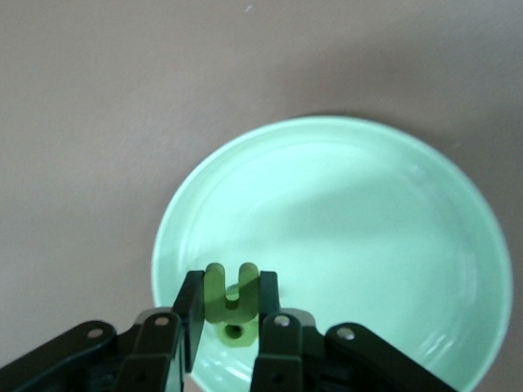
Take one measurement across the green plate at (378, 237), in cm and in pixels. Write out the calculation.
True span ≈ 18.5 cm
Edge pixels: (179, 189), (511, 283)
Span in pixels = √((511 - 179)² + (283 - 189)²) = 345 px
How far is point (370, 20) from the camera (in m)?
0.208
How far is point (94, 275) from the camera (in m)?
0.263
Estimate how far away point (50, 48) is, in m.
0.241
